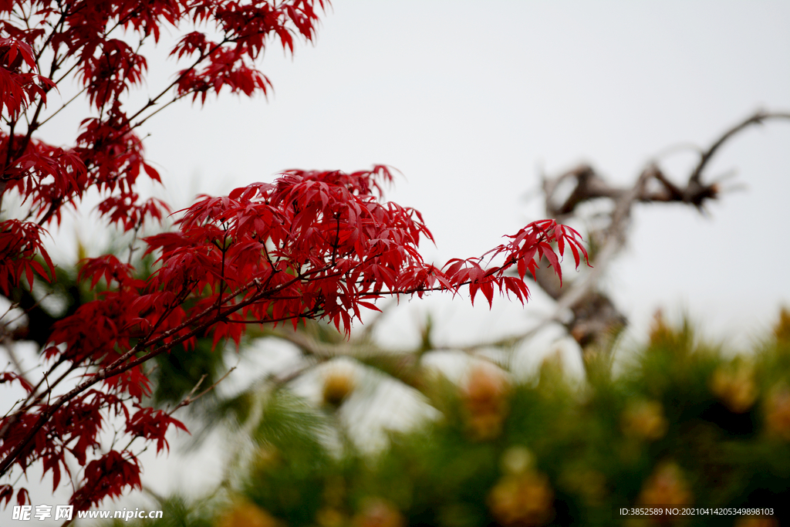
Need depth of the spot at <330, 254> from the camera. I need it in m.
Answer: 0.412
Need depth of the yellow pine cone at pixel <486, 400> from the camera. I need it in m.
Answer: 0.413
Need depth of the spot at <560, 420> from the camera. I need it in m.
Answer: 0.397
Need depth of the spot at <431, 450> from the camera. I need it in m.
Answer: 0.416
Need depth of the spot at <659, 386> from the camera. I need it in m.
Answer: 0.419
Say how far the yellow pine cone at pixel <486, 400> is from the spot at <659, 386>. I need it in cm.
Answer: 11.8
